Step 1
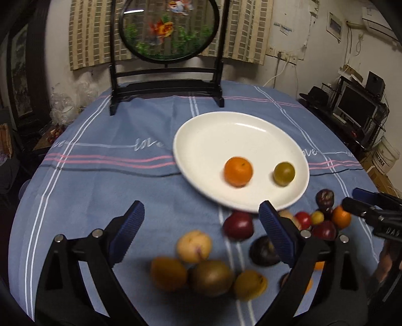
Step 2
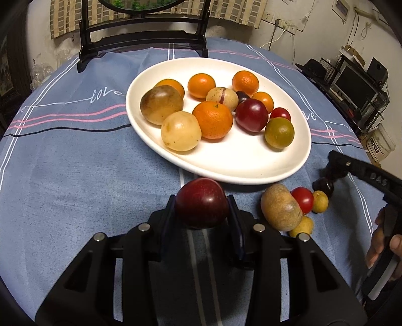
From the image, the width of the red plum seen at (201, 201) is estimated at 3.6 centimeters.
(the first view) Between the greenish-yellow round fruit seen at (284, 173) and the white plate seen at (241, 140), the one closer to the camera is the greenish-yellow round fruit.
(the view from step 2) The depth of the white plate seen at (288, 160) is 15.8 centimeters.
